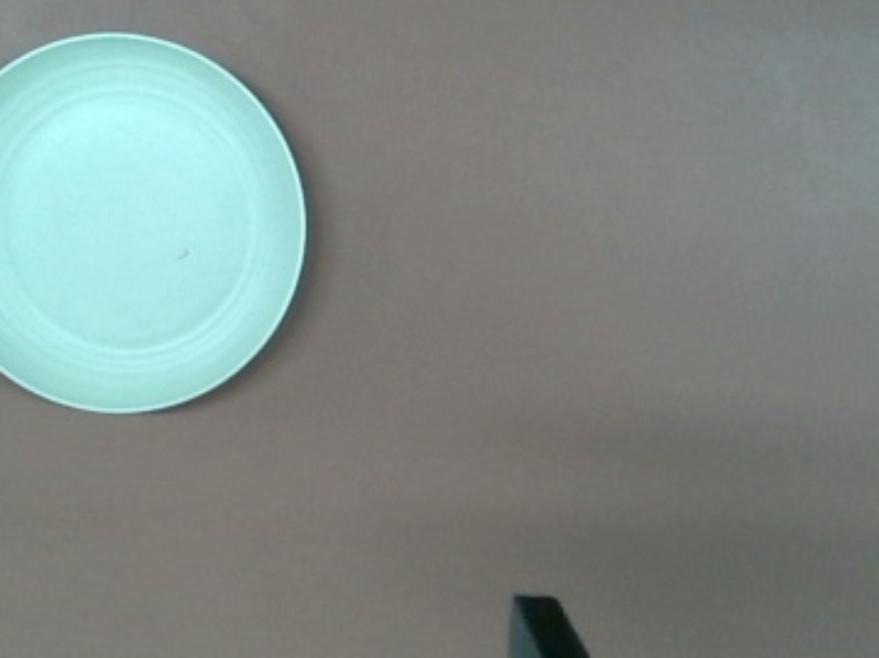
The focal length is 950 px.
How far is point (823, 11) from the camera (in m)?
0.564
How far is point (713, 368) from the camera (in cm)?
58.4
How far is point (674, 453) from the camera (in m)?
0.588
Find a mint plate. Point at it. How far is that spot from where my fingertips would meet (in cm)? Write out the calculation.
Where the fingertips would meet: at (239, 615), depth ≈ 16.4 cm
Mint plate: at (118, 221), depth ≈ 58.2 cm
Forward = object depth − fingertip depth = 58.2 − 16.4 = 41.8 cm
Right of the fingertips ≈ -10.2 cm
Down from the fingertips ≈ -9.0 cm
Straight-line distance = √(forward² + right² + down²) = √(41.8² + (-10.2)² + (-9.0)²) = 44.0 cm
